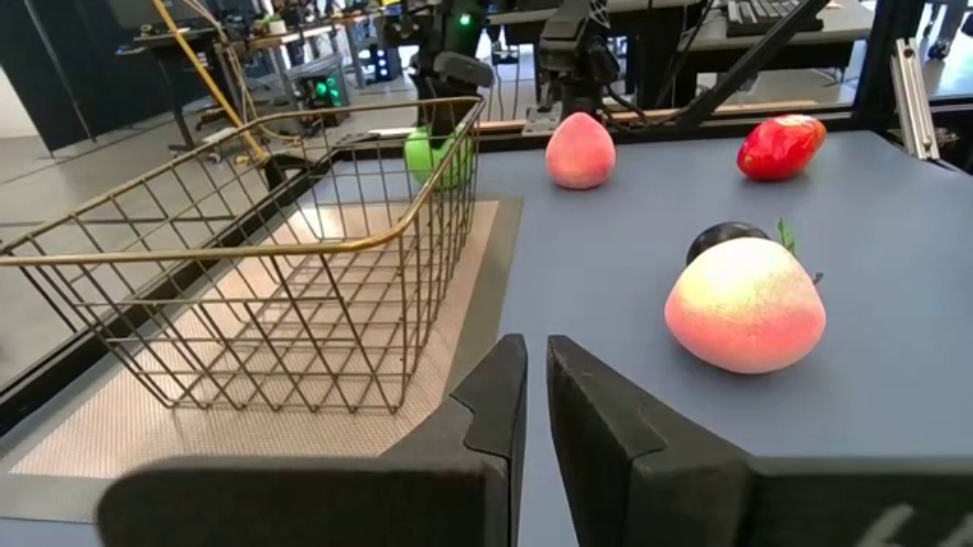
**If arms enter from the left and right edges of the photo and the nearer arm always does the grasp, should the left arm take the basket seen at <251, 272>?
A: yes
B: no**
A

**If the camera had to face away from the peach seen at <745, 309>, which way would it rotate, right or left?
A: left
B: right**
A

